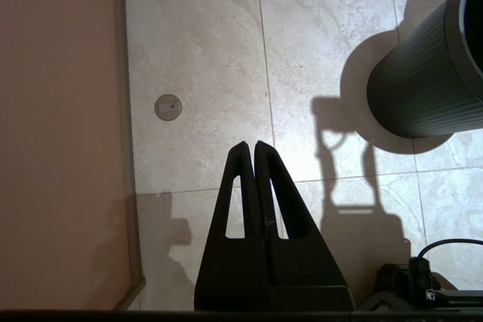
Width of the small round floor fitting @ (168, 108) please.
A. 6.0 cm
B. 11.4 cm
A
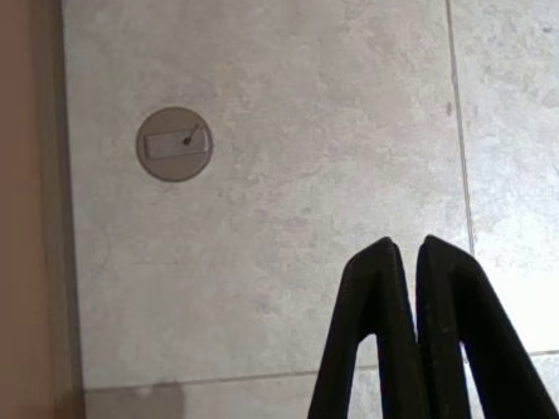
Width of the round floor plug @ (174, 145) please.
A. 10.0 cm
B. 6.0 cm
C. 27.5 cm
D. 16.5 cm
B
